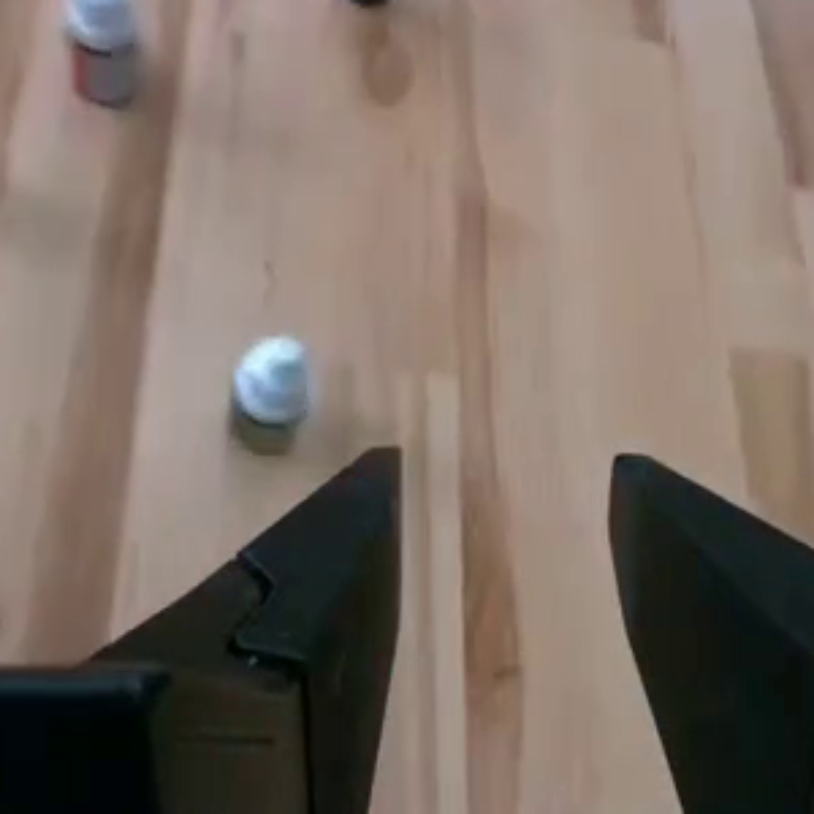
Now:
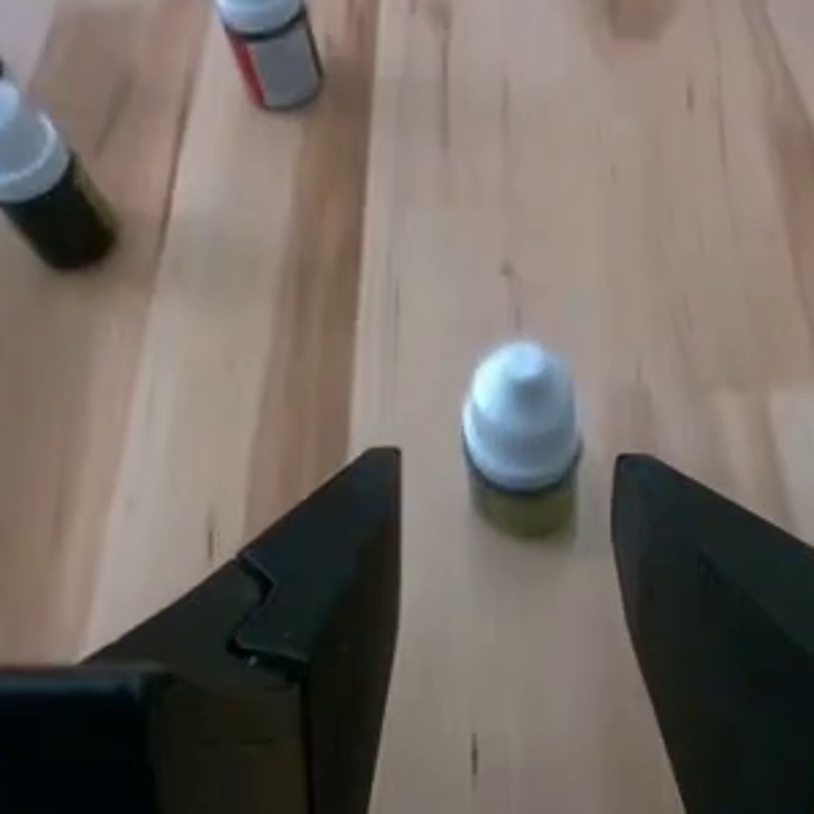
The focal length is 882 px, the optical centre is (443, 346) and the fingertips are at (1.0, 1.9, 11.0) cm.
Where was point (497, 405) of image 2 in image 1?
[267, 373]
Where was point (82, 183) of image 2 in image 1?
out of view
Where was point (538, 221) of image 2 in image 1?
[294, 232]
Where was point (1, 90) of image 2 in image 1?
out of view
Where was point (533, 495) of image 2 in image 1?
[277, 429]
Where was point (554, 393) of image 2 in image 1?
[305, 374]
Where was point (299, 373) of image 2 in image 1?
[107, 324]
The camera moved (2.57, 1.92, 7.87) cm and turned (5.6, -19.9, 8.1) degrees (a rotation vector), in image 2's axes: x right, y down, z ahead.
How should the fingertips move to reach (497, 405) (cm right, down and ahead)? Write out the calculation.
In image 1: (267, 373)
Lens distortion: small
Corrected for the turn = (267, 373) rotated by (-5.6, 19.9, -8.1) degrees = (587, 463)
Parallax in x = 587 − 497 = 90 px
Pixels from centre = 587 − 443 = 144 px
Depth = (focal length × move right − pixels from centre × move ahead) ÷ parallax = (882 × 2.57 − 144 × 7.87) ÷ 90 = (2266.74 − 1133.28) ÷ 90 = 1133.46 ÷ 90 = 12.6 cm
Right of the camera = (x − centre x) × depth ÷ focal length = (497 − 443) × 12.6 ÷ 882 = 0.8 cm
Down from the camera = (y − centre y) × depth ÷ focal length = (405 − 346) × 12.6 ÷ 882 = 0.8 cm
From the fingertips = (right, down, depth) − fingertips = (0.8, 0.8, 12.6) − (1.0, 1.9, 11.0) = (-0.2, -1.1, 1.6) cm
If I closed now, would that point be between the fingertips? no
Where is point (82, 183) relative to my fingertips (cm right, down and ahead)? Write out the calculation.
In image 1: out of view, so can't triangulate
Estimated depth ≈ 18.3 cm
Right of the camera = (x − centre x) × depth ÷ focal length = (82 − 443) × 18.3 ÷ 882 = -7.5 cm
Down from the camera = (y − centre y) × depth ÷ focal length = (183 − 346) × 18.3 ÷ 882 = -3.4 cm
From the fingertips = (right, down, depth) − fingertips = (-7.5, -3.4, 18.3) − (1.0, 1.9, 11.0) = (-8.5, -5.3, 7.3) cm
If I closed now, would that point be between the fingertips? no
